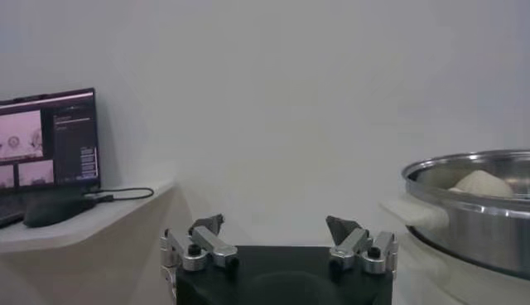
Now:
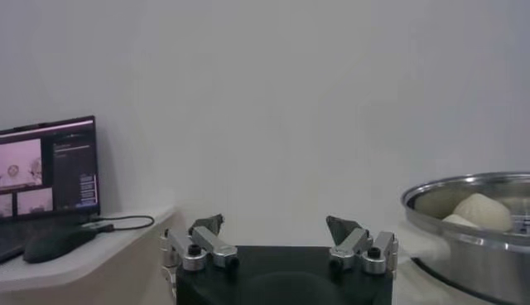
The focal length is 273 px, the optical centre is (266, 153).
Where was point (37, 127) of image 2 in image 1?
[37, 98]
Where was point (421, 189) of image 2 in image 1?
[423, 164]
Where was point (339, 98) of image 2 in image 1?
[343, 74]
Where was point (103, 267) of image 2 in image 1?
[104, 239]
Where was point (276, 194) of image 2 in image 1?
[276, 171]
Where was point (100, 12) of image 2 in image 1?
out of view
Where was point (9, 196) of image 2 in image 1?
[10, 167]
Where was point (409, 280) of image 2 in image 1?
[405, 250]
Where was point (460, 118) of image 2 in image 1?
[467, 98]
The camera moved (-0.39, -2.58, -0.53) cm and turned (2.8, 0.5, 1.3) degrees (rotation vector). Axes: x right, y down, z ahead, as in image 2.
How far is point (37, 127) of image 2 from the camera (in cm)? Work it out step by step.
Match in image 1: (37, 98)
Lens distortion: small
Corrected for the turn = (37, 98) rotated by (-2.8, -0.5, -1.3) degrees = (34, 117)
Shift in y = 117 - 127 = -10 px
Pixels from centre = 117 - 153 = -36 px
Depth = (focal length * move down - pixels from centre * move ahead) / shift = (273 * (-2.58) - (-36) * (-0.53)) / (-10) = (-704.34 - 19.08) / (-10) = -723.42 / (-10) = 72.3 cm
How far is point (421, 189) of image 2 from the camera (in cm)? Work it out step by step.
Match in image 1: (423, 164)
Lens distortion: small
Corrected for the turn = (423, 164) rotated by (-2.8, -0.5, -1.3) degrees = (421, 174)
Shift in y = 174 - 189 = -15 px
Pixels from centre = 174 - 153 = 21 px
Depth = (focal length * move down - pixels from centre * move ahead) / shift = (273 * (-2.58) - 21 * (-0.53)) / (-15) = (-704.34 - (-11.13)) / (-15) = -693.21 / (-15) = 46.2 cm
